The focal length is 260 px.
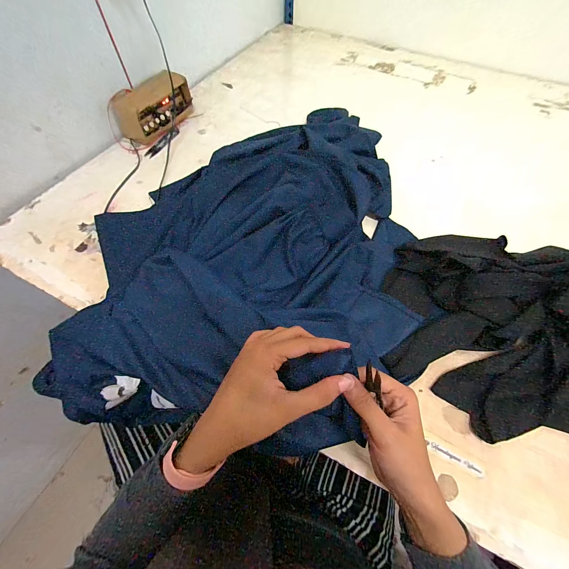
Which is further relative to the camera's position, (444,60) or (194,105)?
(444,60)

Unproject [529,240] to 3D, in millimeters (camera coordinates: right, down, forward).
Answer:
(447, -81, 477)

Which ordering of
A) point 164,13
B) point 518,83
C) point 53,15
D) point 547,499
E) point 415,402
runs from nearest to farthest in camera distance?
point 415,402 → point 547,499 → point 53,15 → point 164,13 → point 518,83

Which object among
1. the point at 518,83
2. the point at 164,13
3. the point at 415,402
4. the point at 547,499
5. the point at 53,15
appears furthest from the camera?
the point at 518,83

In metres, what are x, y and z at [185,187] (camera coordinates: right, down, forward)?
(-0.194, -0.190, 0.512)

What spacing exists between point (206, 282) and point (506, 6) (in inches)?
49.53

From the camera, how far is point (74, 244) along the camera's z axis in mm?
471

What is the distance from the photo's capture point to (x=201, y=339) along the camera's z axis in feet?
1.25

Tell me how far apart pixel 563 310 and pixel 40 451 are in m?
1.35

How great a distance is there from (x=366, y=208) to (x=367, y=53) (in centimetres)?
73.1

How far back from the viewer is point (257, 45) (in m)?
0.89

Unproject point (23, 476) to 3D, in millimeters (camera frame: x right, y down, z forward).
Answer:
(-816, 602, 820)

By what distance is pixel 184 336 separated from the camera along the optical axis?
1.247 feet

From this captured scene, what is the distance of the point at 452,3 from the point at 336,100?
0.61m

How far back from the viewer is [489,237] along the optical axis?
487mm

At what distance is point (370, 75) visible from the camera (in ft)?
2.56

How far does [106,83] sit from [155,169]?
7.48 inches

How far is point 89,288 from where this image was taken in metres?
0.43

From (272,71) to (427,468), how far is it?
1037 millimetres

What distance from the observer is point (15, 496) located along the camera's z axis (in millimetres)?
814

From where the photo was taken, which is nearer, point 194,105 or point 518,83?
point 194,105

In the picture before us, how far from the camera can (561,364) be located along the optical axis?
1.193 feet

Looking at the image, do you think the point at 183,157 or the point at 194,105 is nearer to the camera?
the point at 183,157
